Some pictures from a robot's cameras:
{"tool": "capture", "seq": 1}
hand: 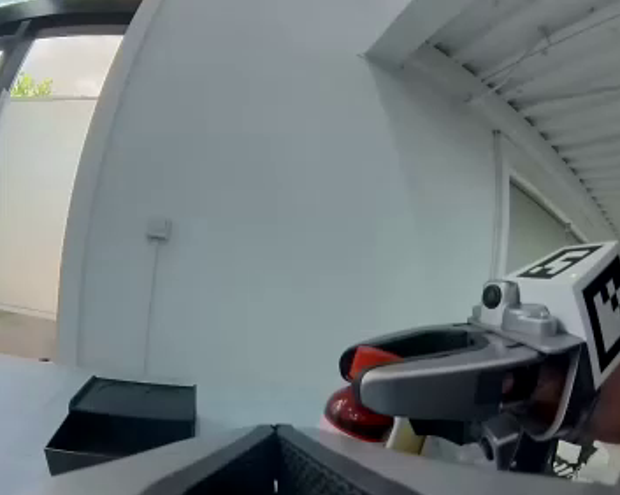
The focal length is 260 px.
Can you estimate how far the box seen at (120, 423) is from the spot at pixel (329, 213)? 110.1cm
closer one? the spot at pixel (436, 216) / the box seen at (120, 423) The box seen at (120, 423)
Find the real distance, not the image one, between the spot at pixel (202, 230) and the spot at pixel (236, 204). 17.6cm
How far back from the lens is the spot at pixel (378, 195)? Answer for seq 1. 134.7cm
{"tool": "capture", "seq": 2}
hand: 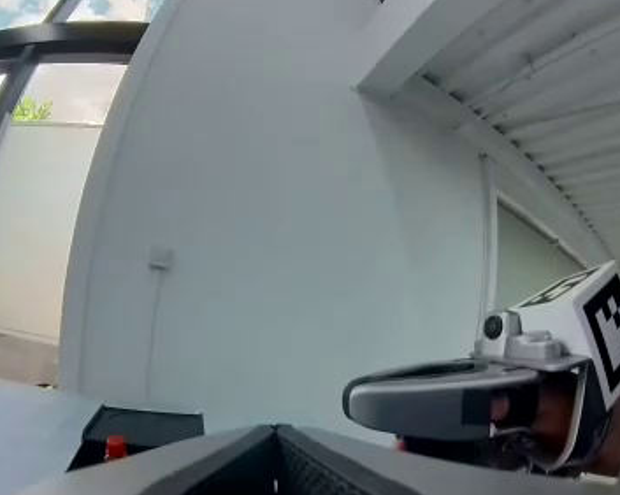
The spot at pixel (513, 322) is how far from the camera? 16.4cm
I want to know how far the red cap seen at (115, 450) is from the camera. 27.2cm
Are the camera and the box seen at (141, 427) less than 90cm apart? Yes
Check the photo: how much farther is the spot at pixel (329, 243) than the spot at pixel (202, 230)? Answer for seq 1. 20.3cm
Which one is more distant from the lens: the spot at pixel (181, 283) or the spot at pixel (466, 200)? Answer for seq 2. The spot at pixel (466, 200)
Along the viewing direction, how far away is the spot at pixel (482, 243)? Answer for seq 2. 181.2cm
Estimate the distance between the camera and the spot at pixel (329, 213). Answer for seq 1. 123.3cm
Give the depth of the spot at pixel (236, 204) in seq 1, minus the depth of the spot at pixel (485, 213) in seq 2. -80.9cm
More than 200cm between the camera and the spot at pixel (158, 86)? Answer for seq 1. No
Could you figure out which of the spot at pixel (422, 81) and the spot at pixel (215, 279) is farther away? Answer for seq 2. The spot at pixel (422, 81)
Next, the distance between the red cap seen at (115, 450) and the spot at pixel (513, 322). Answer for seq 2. 53.8cm
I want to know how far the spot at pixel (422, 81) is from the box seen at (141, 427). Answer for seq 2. 219.6cm
